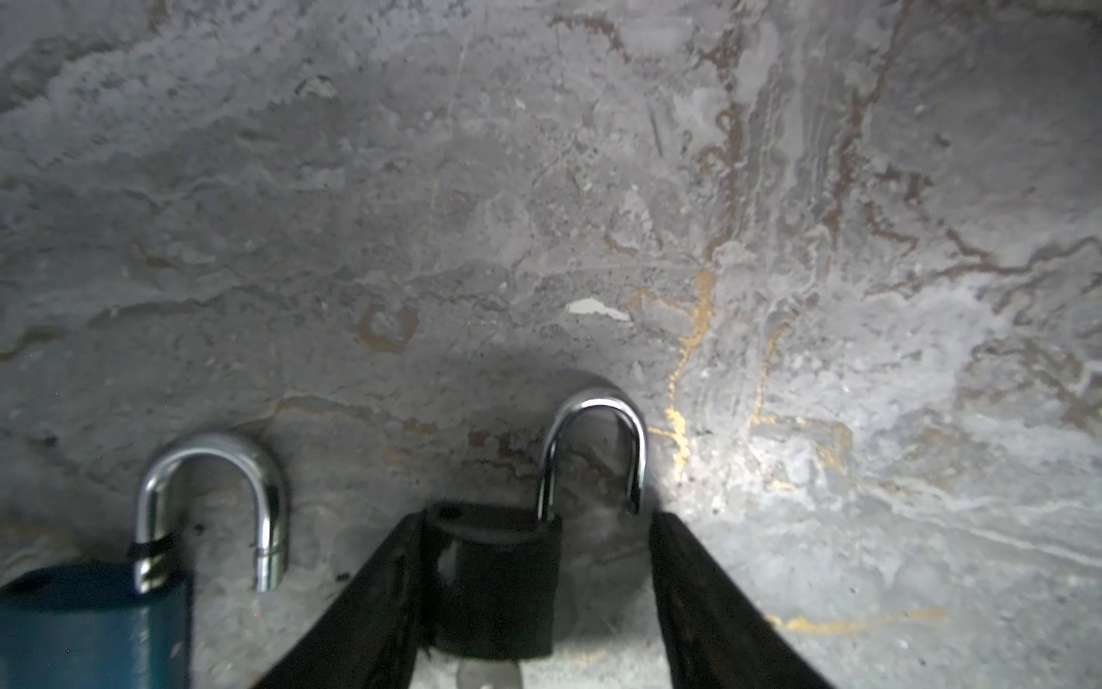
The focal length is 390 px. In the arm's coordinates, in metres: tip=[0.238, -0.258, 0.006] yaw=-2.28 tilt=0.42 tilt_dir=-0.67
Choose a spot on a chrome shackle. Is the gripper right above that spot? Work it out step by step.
Chrome shackle: pixel (596, 401)
Where the gripper would land: (538, 545)
Error right in the image ≈ 0.015 m
Error up in the image ≈ 0.032 m
Image right, in the arm's axes = (cos(yaw), sin(yaw)) = (cos(-2.28), sin(-2.28)) = (-0.651, -0.759)
Image up, in the arm's axes = (-sin(yaw), cos(yaw)) = (0.759, -0.651)
Move = error right × image right + error up × image up = 0.015 × (-0.651, -0.759) + 0.032 × (0.759, -0.651) = (0.015, -0.032) m
Target = tip + move = (0.238, -0.258) + (0.015, -0.032) = (0.253, -0.290) m
Distance to move = √(0.015² + (-0.032)²) = 0.035 m
Lined up (within 0.02 m)? 0.035 ≥ 0.02, so no
